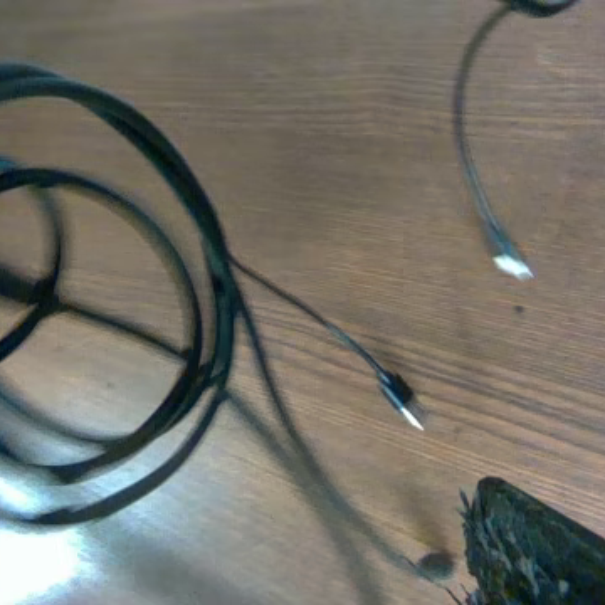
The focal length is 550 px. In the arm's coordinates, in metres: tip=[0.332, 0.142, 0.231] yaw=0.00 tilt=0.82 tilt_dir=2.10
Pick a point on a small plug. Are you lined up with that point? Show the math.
Small plug: at (397, 389)
Spot straight below the gripper: (446, 465)
Error right in the image: about -0.024 m
Error up in the image: about 0.043 m
Image right, in the arm's axes = (cos(yaw), sin(yaw)) = (cos(0.00), sin(0.00)) = (1.000, 0.000)
Image up, in the arm's axes = (-sin(yaw), cos(yaw)) = (0.000, 1.000)
Move = error right * image right + error up * image up = -0.024 * (1.000, 0.000) + 0.043 * (0.000, 1.000) = (-0.024, 0.043) m
Goal = tip + move = (0.332, 0.142) + (-0.024, 0.043) = (0.308, 0.185) m
Distance to move = sqrt((-0.024)^2 + 0.043^2) = 0.049 m
Lined up (within 0.02 m)? 0.049 >= 0.02, so no
